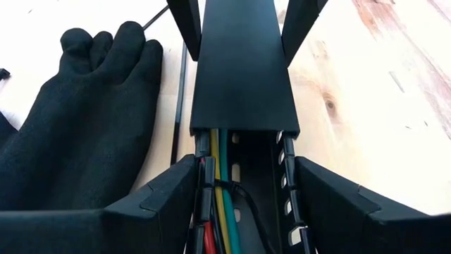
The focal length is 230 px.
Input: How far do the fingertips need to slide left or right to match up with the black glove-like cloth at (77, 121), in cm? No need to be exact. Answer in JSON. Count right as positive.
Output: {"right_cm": -10}
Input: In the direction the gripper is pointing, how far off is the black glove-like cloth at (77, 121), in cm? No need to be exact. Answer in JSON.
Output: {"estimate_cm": 3}
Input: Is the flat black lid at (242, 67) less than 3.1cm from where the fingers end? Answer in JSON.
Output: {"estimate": false}
